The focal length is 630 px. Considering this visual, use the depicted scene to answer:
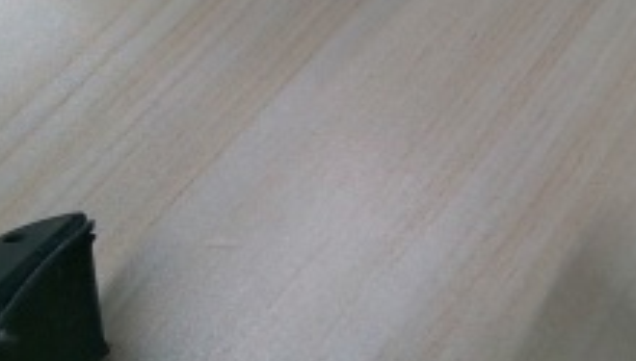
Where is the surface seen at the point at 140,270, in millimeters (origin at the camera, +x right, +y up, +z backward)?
(-30, -15, -104)

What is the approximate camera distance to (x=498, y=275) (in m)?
0.10

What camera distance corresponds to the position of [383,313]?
0.10m

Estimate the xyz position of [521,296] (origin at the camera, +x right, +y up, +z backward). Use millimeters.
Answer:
(34, -19, -103)

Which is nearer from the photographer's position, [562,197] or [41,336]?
[41,336]

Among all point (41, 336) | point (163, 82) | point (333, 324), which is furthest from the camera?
point (163, 82)

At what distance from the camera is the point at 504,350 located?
98mm

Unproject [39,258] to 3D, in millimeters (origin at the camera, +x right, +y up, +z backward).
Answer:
(-33, -9, -73)

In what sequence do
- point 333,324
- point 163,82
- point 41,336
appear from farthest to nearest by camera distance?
point 163,82 > point 333,324 > point 41,336

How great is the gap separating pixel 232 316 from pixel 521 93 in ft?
0.23

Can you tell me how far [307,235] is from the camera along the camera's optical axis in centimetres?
10.8

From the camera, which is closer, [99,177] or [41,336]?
[41,336]

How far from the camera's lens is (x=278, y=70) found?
124mm

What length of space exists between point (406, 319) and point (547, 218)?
0.104 ft

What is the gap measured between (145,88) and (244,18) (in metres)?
0.03

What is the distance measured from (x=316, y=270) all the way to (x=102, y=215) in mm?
38

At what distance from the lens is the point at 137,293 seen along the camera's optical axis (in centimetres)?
10.2

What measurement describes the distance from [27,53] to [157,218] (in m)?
0.05

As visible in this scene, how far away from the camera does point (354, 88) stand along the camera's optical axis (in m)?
0.12

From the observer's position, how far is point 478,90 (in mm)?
122

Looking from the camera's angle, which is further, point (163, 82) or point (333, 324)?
point (163, 82)

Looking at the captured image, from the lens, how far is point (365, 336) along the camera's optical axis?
3.91 inches

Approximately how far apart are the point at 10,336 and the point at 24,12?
0.287ft
